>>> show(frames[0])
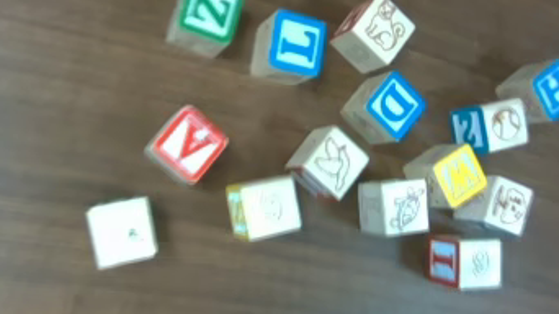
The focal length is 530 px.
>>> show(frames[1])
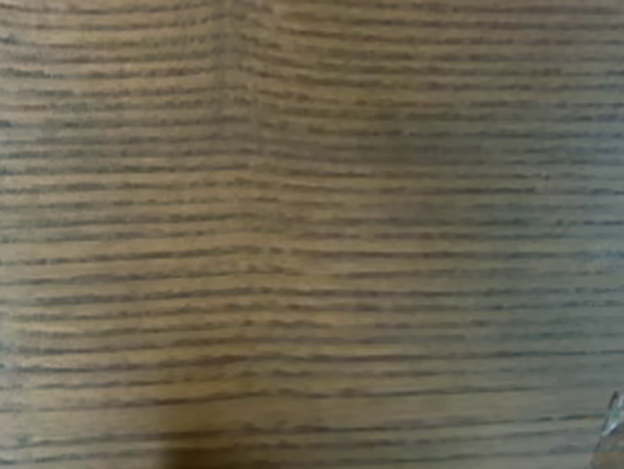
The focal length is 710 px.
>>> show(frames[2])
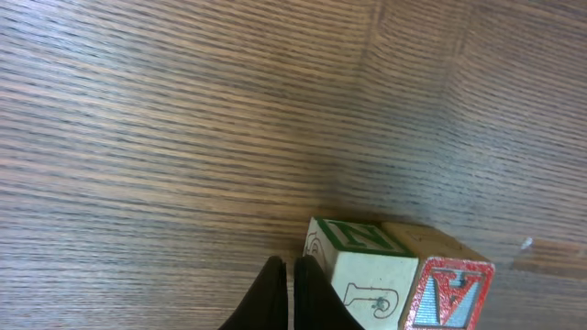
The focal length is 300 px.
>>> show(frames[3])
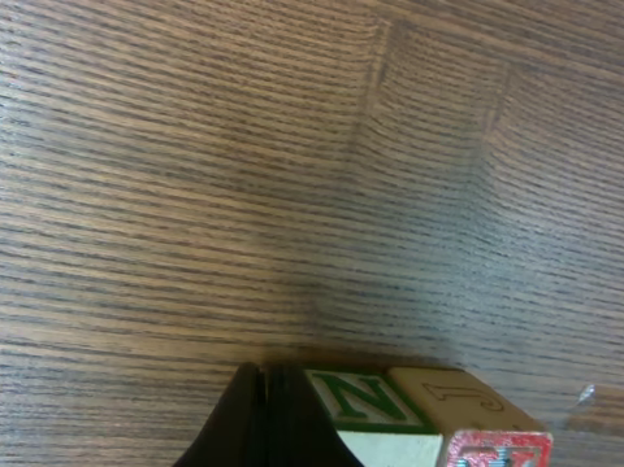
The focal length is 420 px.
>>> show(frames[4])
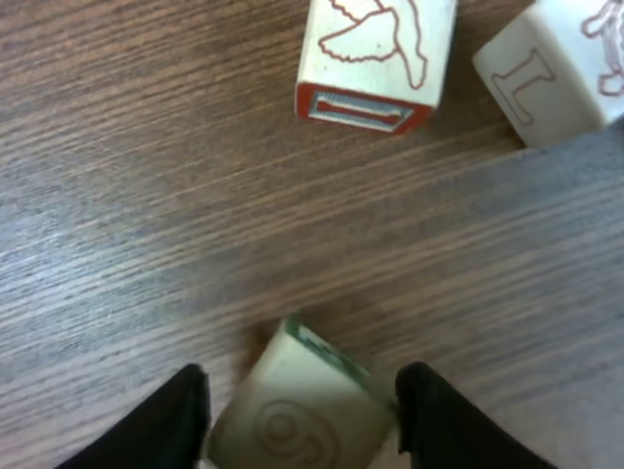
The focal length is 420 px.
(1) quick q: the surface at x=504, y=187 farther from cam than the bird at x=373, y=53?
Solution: yes
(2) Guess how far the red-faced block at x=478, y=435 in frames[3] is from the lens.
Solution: The range from the camera to the red-faced block at x=478, y=435 in frames[3] is 0.097 metres.
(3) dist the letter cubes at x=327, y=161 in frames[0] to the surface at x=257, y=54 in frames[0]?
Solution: The letter cubes at x=327, y=161 in frames[0] and the surface at x=257, y=54 in frames[0] sit about 0.073 metres from each other.
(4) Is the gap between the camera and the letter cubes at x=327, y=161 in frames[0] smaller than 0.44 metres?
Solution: yes
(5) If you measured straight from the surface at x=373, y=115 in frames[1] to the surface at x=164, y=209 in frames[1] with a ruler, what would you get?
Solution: The estimated distance from the surface at x=164, y=209 in frames[1] to the surface at x=373, y=115 in frames[1] is 0.034 metres.
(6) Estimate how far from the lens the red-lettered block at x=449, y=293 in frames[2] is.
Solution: The z-distance from the camera to the red-lettered block at x=449, y=293 in frames[2] is 0.097 metres.
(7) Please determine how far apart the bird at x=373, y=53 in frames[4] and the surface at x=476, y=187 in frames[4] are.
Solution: The bird at x=373, y=53 in frames[4] and the surface at x=476, y=187 in frames[4] are 0.053 metres apart.
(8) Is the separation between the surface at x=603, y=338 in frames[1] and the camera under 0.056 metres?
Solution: no
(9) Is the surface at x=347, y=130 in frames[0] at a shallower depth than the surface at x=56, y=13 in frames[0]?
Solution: no
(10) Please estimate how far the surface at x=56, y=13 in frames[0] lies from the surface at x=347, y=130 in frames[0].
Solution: The vector from the surface at x=56, y=13 in frames[0] to the surface at x=347, y=130 in frames[0] has a length of 0.182 metres.
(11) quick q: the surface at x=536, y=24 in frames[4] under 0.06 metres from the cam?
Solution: no
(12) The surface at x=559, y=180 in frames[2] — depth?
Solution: The camera depth at the surface at x=559, y=180 in frames[2] is 0.140 metres.
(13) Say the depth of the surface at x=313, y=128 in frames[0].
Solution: In camera coordinates, the surface at x=313, y=128 in frames[0] has a depth of 0.330 metres.
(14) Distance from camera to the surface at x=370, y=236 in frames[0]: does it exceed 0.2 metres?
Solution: yes
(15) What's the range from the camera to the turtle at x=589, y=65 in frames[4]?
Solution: The turtle at x=589, y=65 in frames[4] has a depth from the camera of 0.087 metres.
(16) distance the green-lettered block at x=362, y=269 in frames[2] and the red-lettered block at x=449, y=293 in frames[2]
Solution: Measured point to point, the green-lettered block at x=362, y=269 in frames[2] and the red-lettered block at x=449, y=293 in frames[2] are 0.033 metres apart.
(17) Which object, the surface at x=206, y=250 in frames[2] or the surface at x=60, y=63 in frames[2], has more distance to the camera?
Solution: Between the surface at x=206, y=250 in frames[2] and the surface at x=60, y=63 in frames[2], the object deeper in the scene is the surface at x=206, y=250 in frames[2].
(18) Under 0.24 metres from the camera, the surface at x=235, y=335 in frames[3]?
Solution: yes
